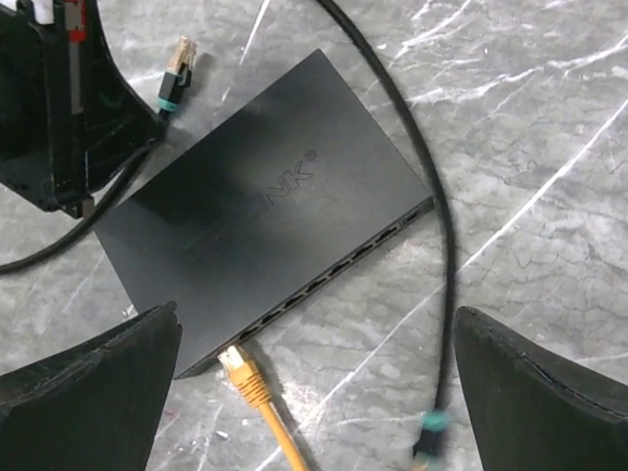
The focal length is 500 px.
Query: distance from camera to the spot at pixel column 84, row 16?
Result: 18.7 cm from the camera.
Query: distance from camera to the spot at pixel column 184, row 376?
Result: 25.4 cm from the camera.
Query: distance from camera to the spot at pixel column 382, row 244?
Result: 25.8 cm from the camera.
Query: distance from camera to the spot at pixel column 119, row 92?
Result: 25.1 cm from the camera.
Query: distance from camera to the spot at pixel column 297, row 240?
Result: 24.5 cm from the camera.
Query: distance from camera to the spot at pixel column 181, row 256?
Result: 26.0 cm from the camera.
